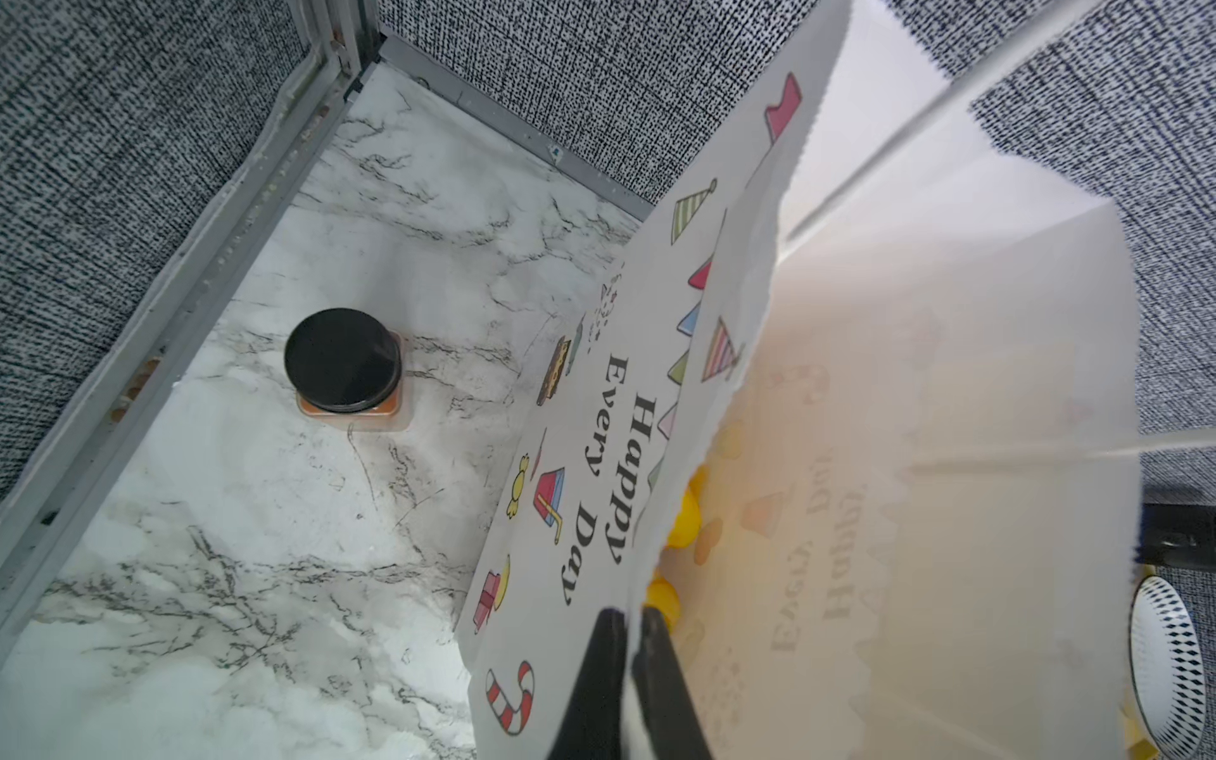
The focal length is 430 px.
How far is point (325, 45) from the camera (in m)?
0.334
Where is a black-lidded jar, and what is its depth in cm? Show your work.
Position in the image: (342, 360)
Endpoints: (343, 308), (343, 413)
Span in pixels = 413 - 308 = 105 px
Real span: about 4.4 cm
Depth = focal length * real span / span in pixels = 430 * 4.4 / 105 = 18.0 cm
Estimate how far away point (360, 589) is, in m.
0.259
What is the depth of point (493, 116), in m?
0.360
